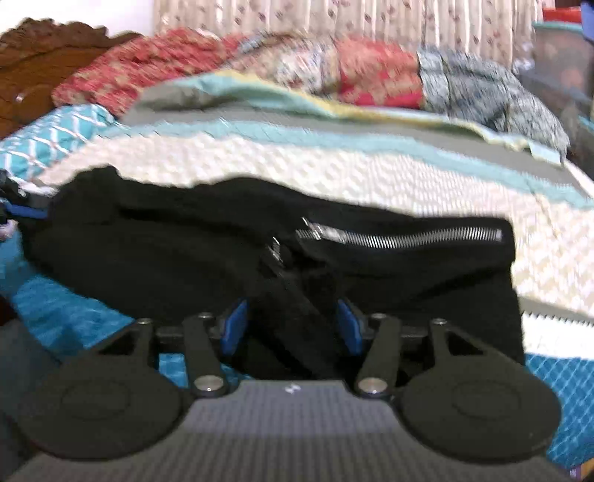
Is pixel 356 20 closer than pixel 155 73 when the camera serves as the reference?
No

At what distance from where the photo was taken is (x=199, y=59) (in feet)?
3.19

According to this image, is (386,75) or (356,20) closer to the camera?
(386,75)

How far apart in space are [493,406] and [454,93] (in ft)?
2.75

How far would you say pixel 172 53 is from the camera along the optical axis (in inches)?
37.54

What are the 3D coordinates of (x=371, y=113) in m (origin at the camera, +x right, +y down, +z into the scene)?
(0.195, -0.308, 0.606)

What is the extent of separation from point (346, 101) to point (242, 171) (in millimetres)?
433

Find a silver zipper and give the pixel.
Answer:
[399,241]

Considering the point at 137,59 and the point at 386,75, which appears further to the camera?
the point at 137,59

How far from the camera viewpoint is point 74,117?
0.69m

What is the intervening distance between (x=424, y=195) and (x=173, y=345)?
1.128ft

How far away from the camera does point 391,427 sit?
4.2 centimetres

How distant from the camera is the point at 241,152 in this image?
1.654 ft

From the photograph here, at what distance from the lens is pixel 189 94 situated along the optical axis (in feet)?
2.63

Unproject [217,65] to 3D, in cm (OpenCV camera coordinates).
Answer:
(-30.7, -73.2, 96.3)

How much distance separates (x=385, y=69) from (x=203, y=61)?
778 mm

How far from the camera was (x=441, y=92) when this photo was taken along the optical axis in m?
0.61

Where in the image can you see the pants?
(167,252)

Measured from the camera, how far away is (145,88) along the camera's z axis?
857 millimetres
